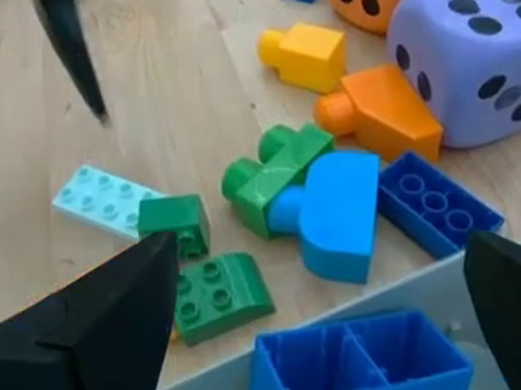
1. After rotating the picture half a turn, is the blue block @ (x=358, y=359) on the right or left of the lavender die @ (x=481, y=47)?
right
2. Suppose a leash fixed at the camera lets a toy go as far as the yellow block @ (x=307, y=48) at most. Could the toy get to the blue block @ (x=358, y=359)?
yes
3. Under the convention that brightness falls off with distance from the lens in a depth image, which object shows up more dimly, the blue block @ (x=358, y=359) or the lavender die @ (x=481, y=47)?
the lavender die
4. Measured horizontally, which side edge of the photo is a shorter distance from the blue block @ (x=358, y=359): left or right?
right
5. If you flipped this picture across its horizontal axis, on which side of the yellow block @ (x=307, y=48) would the lavender die @ (x=481, y=47) be: left or right?
right
6. Reading the picture downward from its upper edge, which comes last, the yellow block @ (x=307, y=48) or the blue block @ (x=358, y=359)?
the blue block
